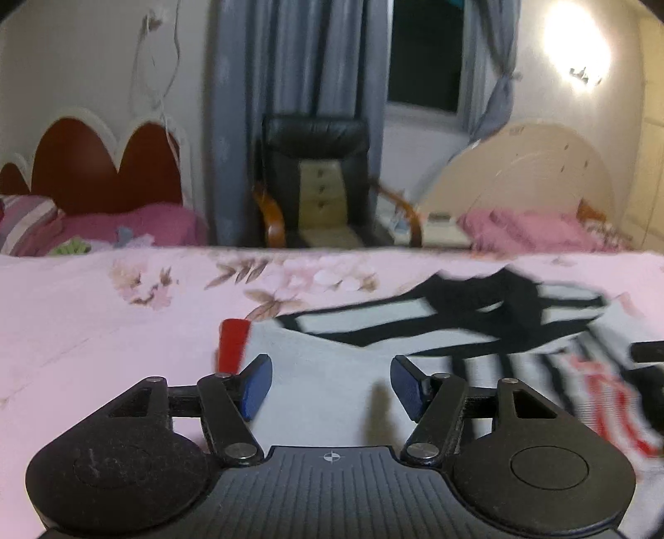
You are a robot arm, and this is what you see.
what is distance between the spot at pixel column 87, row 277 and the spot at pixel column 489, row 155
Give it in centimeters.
About 177.3 centimeters.
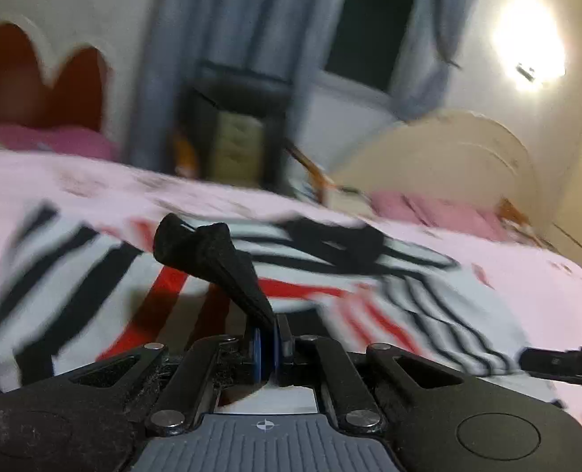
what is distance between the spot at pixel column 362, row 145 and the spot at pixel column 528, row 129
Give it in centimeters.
About 135.8 centimeters.
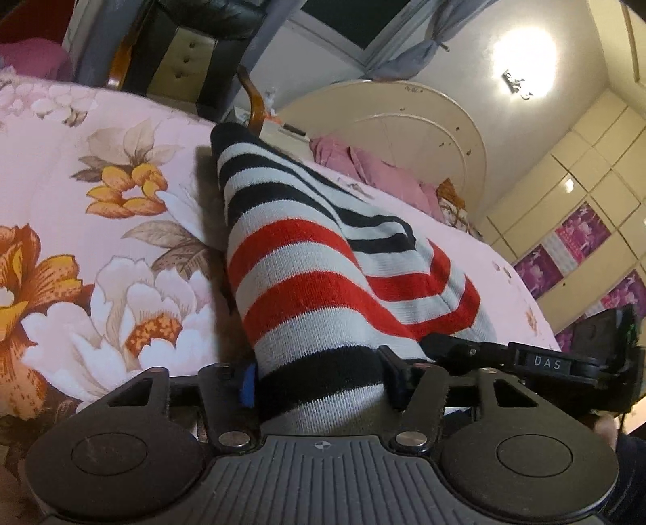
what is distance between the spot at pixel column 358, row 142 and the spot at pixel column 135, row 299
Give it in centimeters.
About 170.9 centimeters.
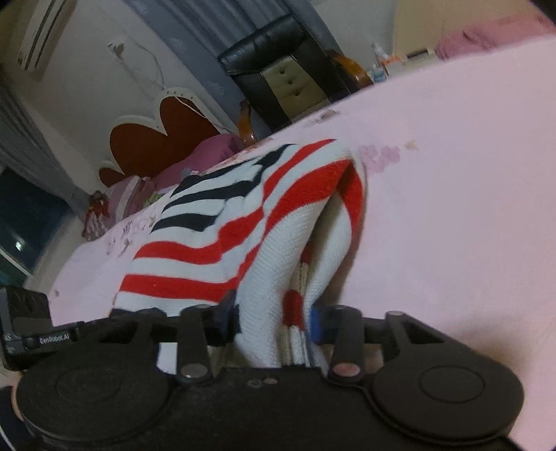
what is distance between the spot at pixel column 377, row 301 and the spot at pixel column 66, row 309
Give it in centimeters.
About 75.8 centimeters.
